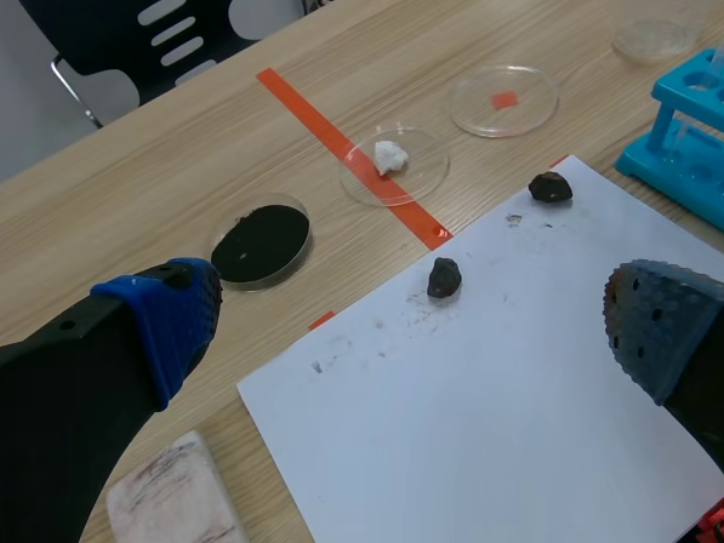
what's the real distance the spot at x=665, y=356 to the spot at x=91, y=169
[mm] Roughly is fine.
=> roughly 547 mm
What's the camera depth reading for the spot at x=665, y=356, in mm? Roughly is fine.
=> I'd say 88 mm.
Out of the spot at x=646, y=296 and the spot at x=191, y=50, which one is the farther away?
=> The farther one is the spot at x=191, y=50.
Report the depth value at the spot at x=91, y=169. [mm] Roughly is fine.
=> Around 499 mm.
is the spot at x=165, y=312 closer than 200 mm to the camera
True or false?
=> true
Find the distance between the spot at x=70, y=387 and the camera. [mm] Roughly is fine.
=> It's 71 mm away.
Report the depth value at the spot at x=706, y=316. [mm] Roughly is fine.
=> 78 mm from the camera.
